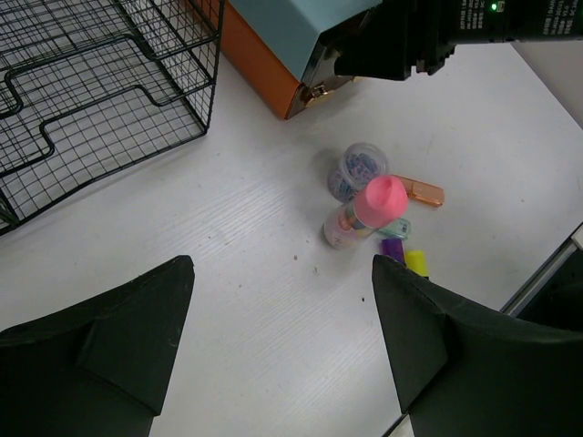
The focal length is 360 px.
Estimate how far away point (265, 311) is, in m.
0.382
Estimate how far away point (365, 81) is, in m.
0.517
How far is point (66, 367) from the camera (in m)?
0.069
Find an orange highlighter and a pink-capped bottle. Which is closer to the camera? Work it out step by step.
Orange highlighter: at (422, 191), depth ≈ 46.9 cm
Pink-capped bottle: at (381, 202), depth ≈ 30.9 cm
Depths: 30.9 < 46.9
Closer to the camera: pink-capped bottle
